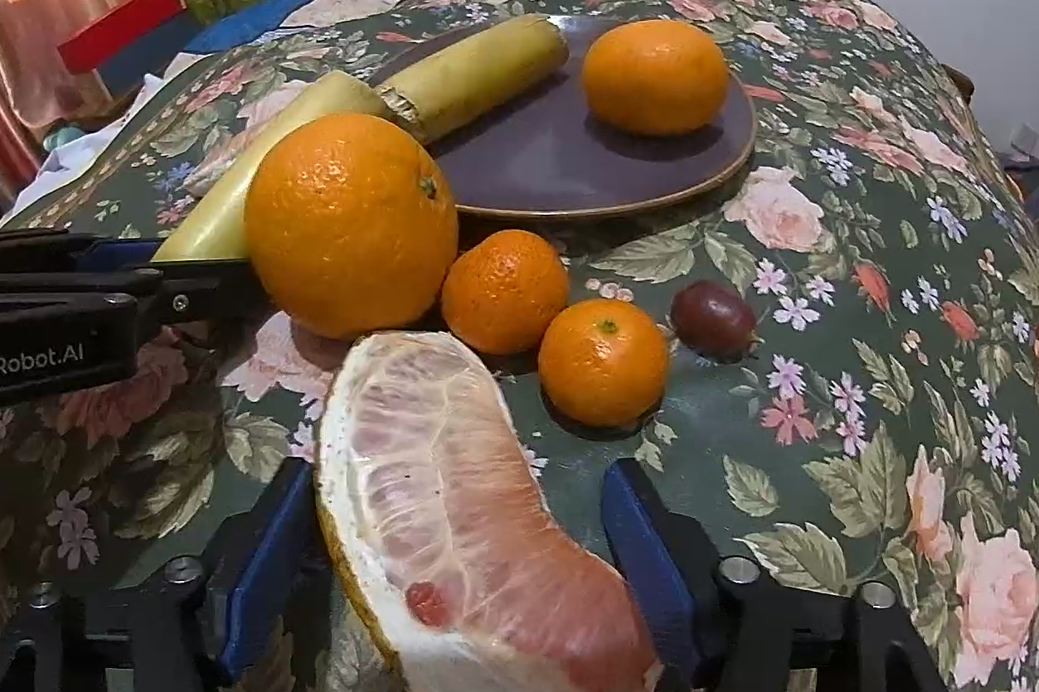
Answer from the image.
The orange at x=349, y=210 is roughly 0.057 metres across.
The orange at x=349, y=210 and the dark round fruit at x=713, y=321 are 0.101 metres apart.
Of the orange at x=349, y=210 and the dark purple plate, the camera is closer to the orange.
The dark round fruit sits 0.131 metres from the camera.
